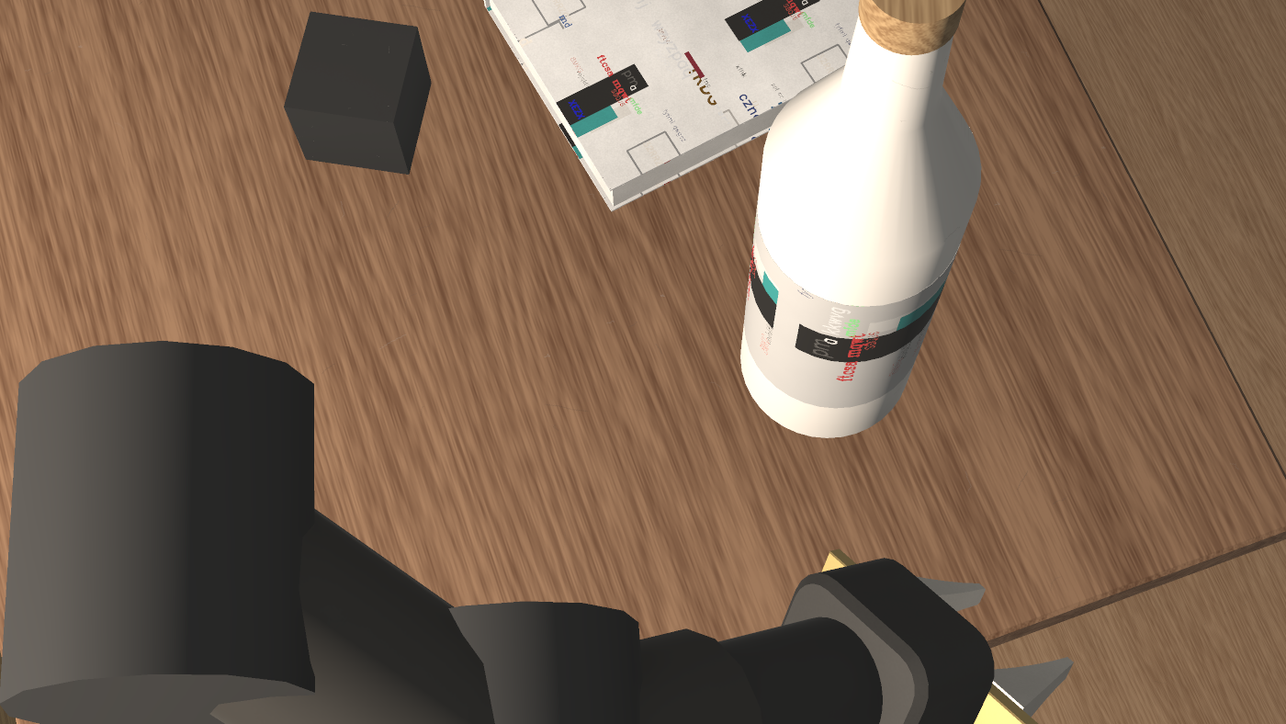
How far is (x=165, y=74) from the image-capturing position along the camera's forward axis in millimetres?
824

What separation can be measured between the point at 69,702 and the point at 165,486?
2.31 inches

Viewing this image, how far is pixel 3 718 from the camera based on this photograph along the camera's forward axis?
1.193 metres

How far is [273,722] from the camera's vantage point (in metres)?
0.430

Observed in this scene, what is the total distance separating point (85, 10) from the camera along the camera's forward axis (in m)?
0.837

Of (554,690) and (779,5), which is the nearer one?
(554,690)

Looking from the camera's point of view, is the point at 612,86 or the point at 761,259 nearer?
the point at 761,259

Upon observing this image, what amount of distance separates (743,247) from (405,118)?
0.543 feet

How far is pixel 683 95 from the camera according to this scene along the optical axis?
2.596 feet

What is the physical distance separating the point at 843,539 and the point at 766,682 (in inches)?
9.04

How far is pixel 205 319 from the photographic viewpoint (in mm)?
778

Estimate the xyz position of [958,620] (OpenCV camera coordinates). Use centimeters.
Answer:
(10.4, 8.5, 56.2)

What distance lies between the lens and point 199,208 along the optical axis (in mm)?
798

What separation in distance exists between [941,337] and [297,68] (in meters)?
0.314

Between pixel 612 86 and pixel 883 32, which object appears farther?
pixel 612 86

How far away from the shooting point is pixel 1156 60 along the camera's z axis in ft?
6.068

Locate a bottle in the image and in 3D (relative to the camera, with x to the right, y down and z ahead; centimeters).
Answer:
(858,224), at (7.2, -4.6, 56.8)

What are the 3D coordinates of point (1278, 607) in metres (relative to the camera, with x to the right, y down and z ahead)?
(0.608, 0.235, 1.634)
